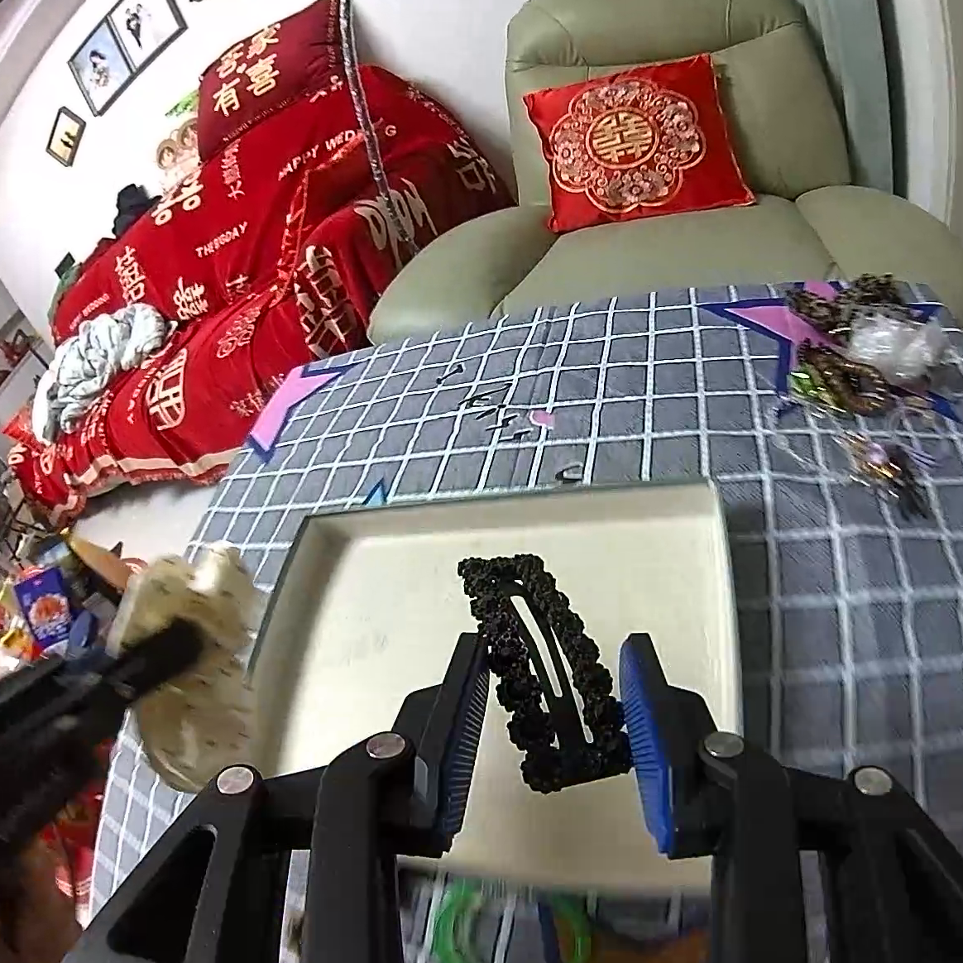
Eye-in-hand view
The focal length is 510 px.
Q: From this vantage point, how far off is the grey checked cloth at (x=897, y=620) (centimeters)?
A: The camera is 22.5 centimeters from the grey checked cloth at (x=897, y=620).
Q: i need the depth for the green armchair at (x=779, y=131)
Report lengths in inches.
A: About 29.0 inches.
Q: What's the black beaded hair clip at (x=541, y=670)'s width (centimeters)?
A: About 2.6 centimeters across.
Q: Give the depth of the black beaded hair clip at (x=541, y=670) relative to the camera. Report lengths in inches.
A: Roughly 4.8 inches.
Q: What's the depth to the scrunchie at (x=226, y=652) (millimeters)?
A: Its depth is about 155 millimeters.
